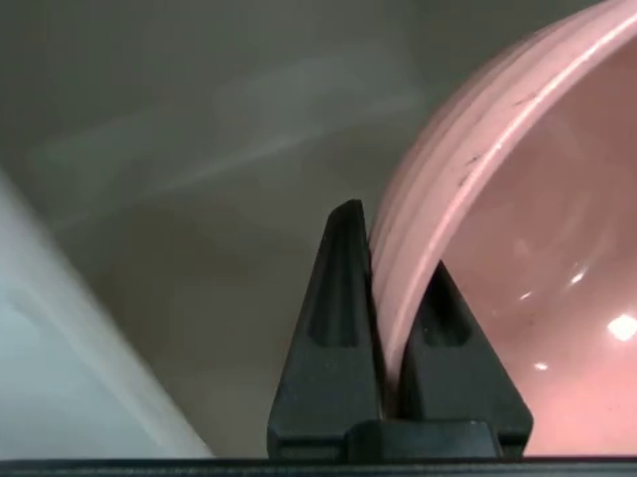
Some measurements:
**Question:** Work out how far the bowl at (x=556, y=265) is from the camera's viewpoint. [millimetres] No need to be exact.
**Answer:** 158

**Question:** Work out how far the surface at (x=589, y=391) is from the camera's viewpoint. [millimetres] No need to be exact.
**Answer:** 152

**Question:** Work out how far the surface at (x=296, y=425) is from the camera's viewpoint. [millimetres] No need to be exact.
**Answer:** 65

